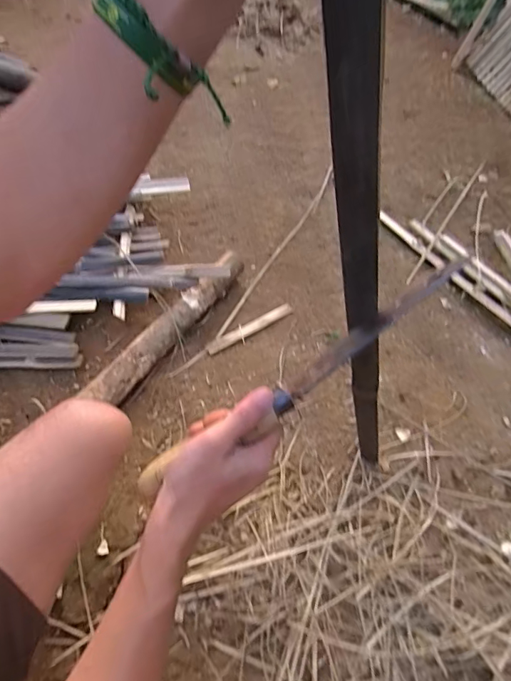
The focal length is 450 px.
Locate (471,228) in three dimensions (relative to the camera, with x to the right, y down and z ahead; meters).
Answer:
(0.689, -0.359, 1.434)

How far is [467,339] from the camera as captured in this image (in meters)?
1.12

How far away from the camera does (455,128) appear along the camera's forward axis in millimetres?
1845

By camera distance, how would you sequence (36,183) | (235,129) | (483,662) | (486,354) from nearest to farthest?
(36,183) → (483,662) → (486,354) → (235,129)

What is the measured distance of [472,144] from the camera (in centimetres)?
177.9

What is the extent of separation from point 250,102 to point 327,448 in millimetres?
1570

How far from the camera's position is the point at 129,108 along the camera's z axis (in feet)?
0.76

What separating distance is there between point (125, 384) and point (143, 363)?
5.7cm

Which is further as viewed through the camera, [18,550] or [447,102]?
[447,102]

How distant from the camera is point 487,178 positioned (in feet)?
5.38

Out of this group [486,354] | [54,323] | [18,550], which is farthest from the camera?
[486,354]

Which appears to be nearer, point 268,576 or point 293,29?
point 268,576

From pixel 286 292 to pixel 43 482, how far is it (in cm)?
79.8

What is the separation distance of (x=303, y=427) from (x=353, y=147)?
669 mm

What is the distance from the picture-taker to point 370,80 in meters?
0.28

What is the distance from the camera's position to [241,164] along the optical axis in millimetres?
1527

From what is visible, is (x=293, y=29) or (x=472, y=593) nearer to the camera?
(x=472, y=593)

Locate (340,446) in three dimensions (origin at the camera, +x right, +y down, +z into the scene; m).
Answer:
(0.167, 0.209, 0.891)

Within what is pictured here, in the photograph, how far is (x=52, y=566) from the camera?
46.5cm

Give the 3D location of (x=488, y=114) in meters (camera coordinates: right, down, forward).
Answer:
(1.029, -1.000, 1.972)

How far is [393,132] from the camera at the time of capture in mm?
1771

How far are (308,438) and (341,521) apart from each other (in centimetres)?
16.6

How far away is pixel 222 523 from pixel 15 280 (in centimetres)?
61.7
